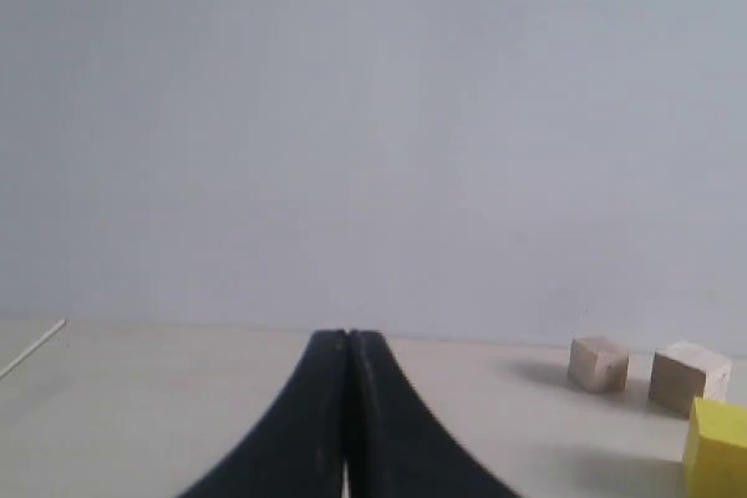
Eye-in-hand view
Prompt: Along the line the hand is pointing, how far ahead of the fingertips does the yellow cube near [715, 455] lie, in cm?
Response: 25.0 cm

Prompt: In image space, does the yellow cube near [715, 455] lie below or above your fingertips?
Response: below

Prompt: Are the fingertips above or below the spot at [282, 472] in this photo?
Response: above

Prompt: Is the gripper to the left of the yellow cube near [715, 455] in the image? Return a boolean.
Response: true

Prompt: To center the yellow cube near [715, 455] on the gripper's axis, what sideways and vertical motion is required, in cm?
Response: right: 26.0 cm, down: 24.3 cm

